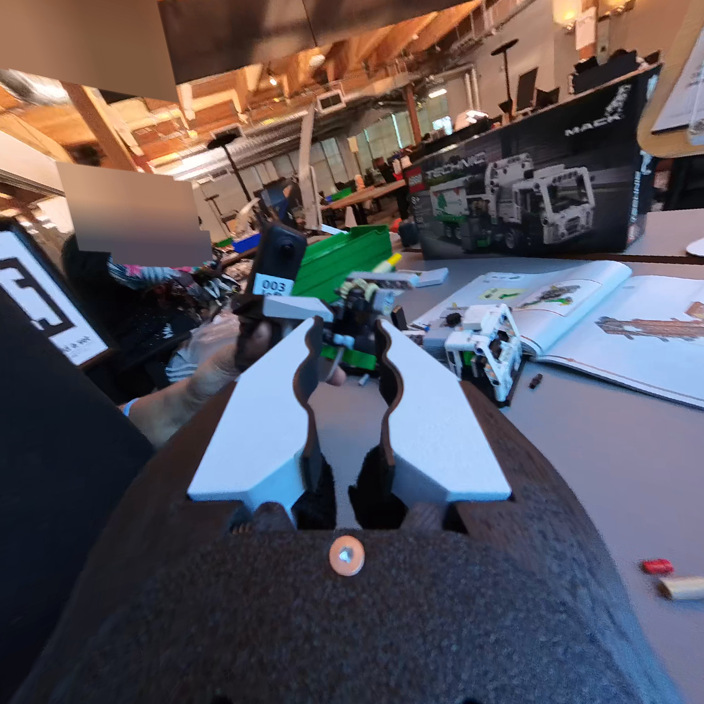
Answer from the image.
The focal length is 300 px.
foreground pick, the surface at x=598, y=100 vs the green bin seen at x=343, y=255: The surface at x=598, y=100.
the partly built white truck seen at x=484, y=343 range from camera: 0.233 meters.
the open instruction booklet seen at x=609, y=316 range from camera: 0.290 meters.
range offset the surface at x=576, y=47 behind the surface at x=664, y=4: 0.821 meters.
